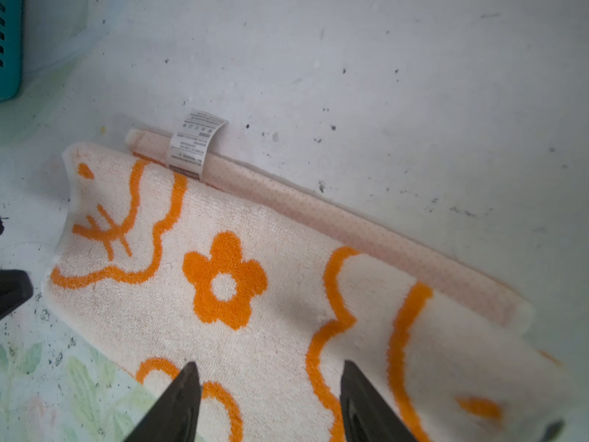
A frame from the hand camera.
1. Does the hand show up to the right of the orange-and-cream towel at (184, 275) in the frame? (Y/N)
Y
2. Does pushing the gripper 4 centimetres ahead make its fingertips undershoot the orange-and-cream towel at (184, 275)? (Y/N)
Y
